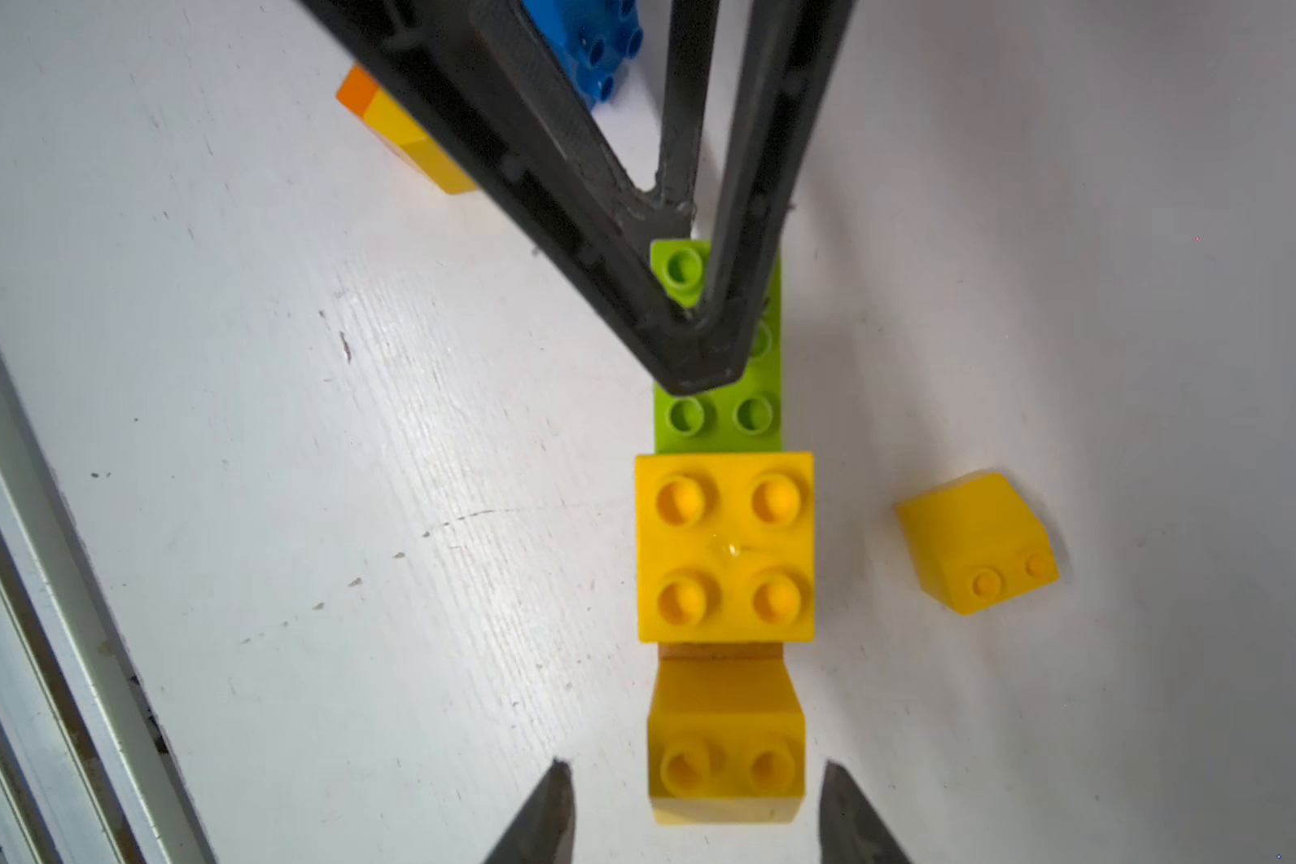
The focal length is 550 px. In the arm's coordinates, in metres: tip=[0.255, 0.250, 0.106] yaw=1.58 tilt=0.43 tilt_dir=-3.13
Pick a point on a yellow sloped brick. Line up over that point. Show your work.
Yellow sloped brick: pixel (728, 737)
Spot straight below the gripper: (688, 774)
Offset right in the image ≈ 0.008 m
Offset up in the image ≈ 0.006 m
Image right, in the arm's axes = (cos(yaw), sin(yaw)) = (cos(1.58), sin(1.58)) = (-0.009, 1.000)
Image up, in the arm's axes = (-sin(yaw), cos(yaw)) = (-1.000, -0.009)
Move = offset right * image right + offset up * image up = 0.008 * (-0.009, 1.000) + 0.006 * (-1.000, -0.009) = (-0.006, 0.008) m
Goal = tip + move = (0.255, 0.250) + (-0.006, 0.008) = (0.249, 0.258) m
Length of the move = sqrt((-0.006)^2 + 0.008^2) = 0.010 m
Already lined up (within 0.02 m)? 0.010 < 0.02, so yes
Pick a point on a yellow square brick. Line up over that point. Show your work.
Yellow square brick: pixel (728, 546)
Spot straight below the gripper: (688, 774)
Offset right in the image ≈ 0.007 m
Offset up in the image ≈ 0.041 m
Image right, in the arm's axes = (cos(yaw), sin(yaw)) = (cos(1.58), sin(1.58)) = (-0.009, 1.000)
Image up, in the arm's axes = (-sin(yaw), cos(yaw)) = (-1.000, -0.009)
Move = offset right * image right + offset up * image up = 0.007 * (-0.009, 1.000) + 0.041 * (-1.000, -0.009) = (-0.041, 0.007) m
Goal = tip + move = (0.255, 0.250) + (-0.041, 0.007) = (0.214, 0.257) m
Length of the move = sqrt((-0.041)^2 + 0.007^2) = 0.042 m
Already lined up (within 0.02 m)? 0.042 >= 0.02, so no
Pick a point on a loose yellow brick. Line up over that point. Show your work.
Loose yellow brick: pixel (974, 542)
Spot straight below the gripper: (688, 774)
Offset right in the image ≈ 0.086 m
Offset up in the image ≈ 0.033 m
Image right, in the arm's axes = (cos(yaw), sin(yaw)) = (cos(1.58), sin(1.58)) = (-0.009, 1.000)
Image up, in the arm's axes = (-sin(yaw), cos(yaw)) = (-1.000, -0.009)
Move = offset right * image right + offset up * image up = 0.086 * (-0.009, 1.000) + 0.033 * (-1.000, -0.009) = (-0.034, 0.086) m
Goal = tip + move = (0.255, 0.250) + (-0.034, 0.086) = (0.221, 0.336) m
Length of the move = sqrt((-0.034)^2 + 0.086^2) = 0.092 m
Already lined up (within 0.02 m)? 0.092 >= 0.02, so no
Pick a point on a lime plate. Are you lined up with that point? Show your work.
Lime plate: pixel (720, 417)
Spot straight below the gripper: (688, 774)
Offset right in the image ≈ 0.007 m
Offset up in the image ≈ 0.063 m
Image right, in the arm's axes = (cos(yaw), sin(yaw)) = (cos(1.58), sin(1.58)) = (-0.009, 1.000)
Image up, in the arm's axes = (-sin(yaw), cos(yaw)) = (-1.000, -0.009)
Move = offset right * image right + offset up * image up = 0.007 * (-0.009, 1.000) + 0.063 * (-1.000, -0.009) = (-0.063, 0.006) m
Goal = tip + move = (0.255, 0.250) + (-0.063, 0.006) = (0.192, 0.256) m
Length of the move = sqrt((-0.063)^2 + 0.006^2) = 0.063 m
Lined up (within 0.02 m)? 0.063 >= 0.02, so no
